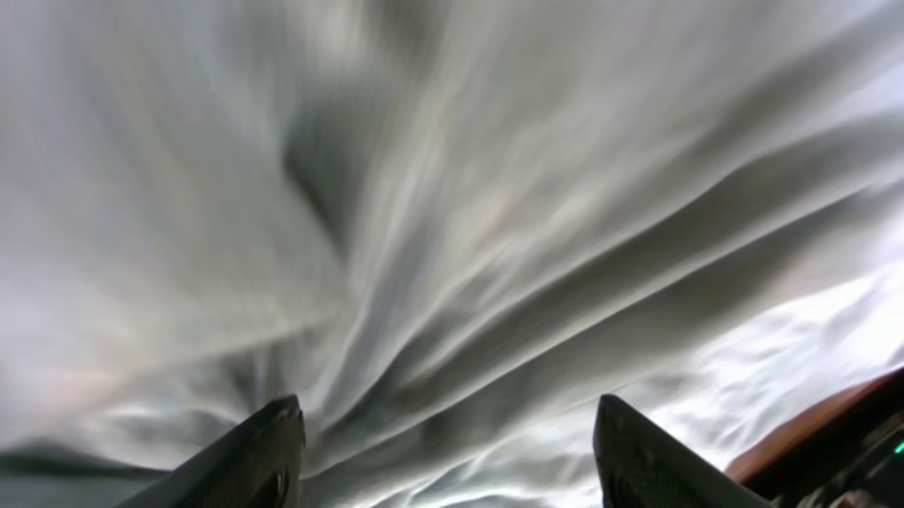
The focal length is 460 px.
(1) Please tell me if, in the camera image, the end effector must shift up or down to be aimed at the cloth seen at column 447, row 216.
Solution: up
